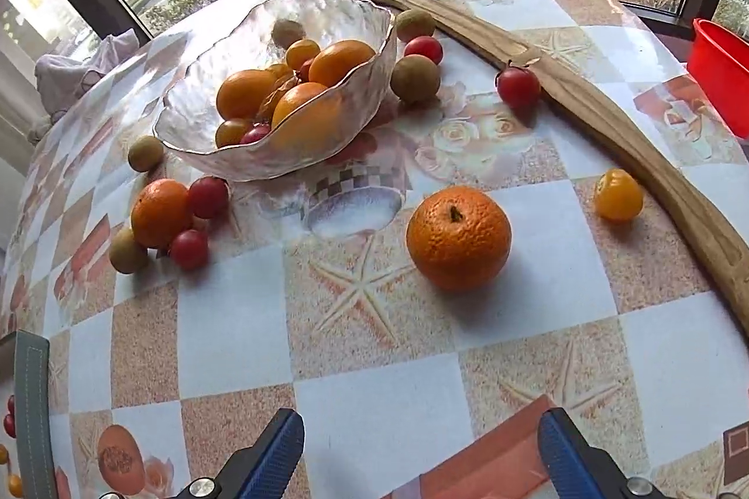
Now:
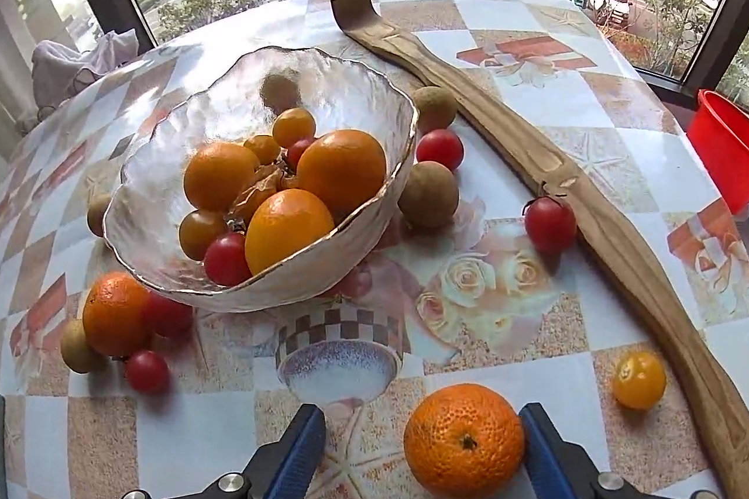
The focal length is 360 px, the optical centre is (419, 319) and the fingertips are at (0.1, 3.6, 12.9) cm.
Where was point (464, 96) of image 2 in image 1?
[441, 15]
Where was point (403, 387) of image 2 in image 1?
[408, 214]
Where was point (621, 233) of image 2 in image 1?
[583, 91]
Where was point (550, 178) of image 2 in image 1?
[516, 59]
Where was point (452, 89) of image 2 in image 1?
[430, 12]
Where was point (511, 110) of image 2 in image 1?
[481, 19]
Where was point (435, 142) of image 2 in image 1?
[417, 45]
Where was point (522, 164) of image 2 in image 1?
[492, 53]
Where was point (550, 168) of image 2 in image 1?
[517, 53]
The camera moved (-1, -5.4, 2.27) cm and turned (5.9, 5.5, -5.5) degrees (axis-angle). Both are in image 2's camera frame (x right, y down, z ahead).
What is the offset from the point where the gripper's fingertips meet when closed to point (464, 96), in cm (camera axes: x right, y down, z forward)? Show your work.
Match in image 1: (441, 15)
Lens distortion: too large to triangulate
Depth by eye ~ 16.7 cm
Right of the camera ~ 2.5 cm
Down from the camera ~ -12.1 cm
From the fingertips = (right, down, depth) - fingertips = (2.5, -12.1, 16.7) - (0.1, 3.6, 12.9) = (2.4, -15.7, 3.8) cm
Between the fingers? no
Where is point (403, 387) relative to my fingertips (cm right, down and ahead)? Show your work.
Match in image 1: (408, 214)
Lens distortion: small
Corrected for the turn = (408, 214) rotated by (-5.9, -5.5, 5.5) degrees = (382, 250)
Parallax in y = 250 - 387 = -137 px
Pixels from centre = 250 - 319 = -69 px
Depth = (focal length * move down - pixels from centre * move ahead) / parallax = (360 * (-5.4) - (-69) * 2.27) / (-137) = (-1944 - (-156.63)) / (-137) = -1787.37 / (-137) = 13.0 cm
Right of the camera = (x - centre x) * depth / focal length = (403 - 419) * 13.0 / 360 = -0.6 cm
Down from the camera = (y - centre y) * depth / focal length = (387 - 319) * 13.0 / 360 = 2.5 cm
From the fingertips = (right, down, depth) - fingertips = (-0.6, 2.5, 13.0) - (0.1, 3.6, 12.9) = (-0.7, -1.1, 0.1) cm
Between the fingers? maybe
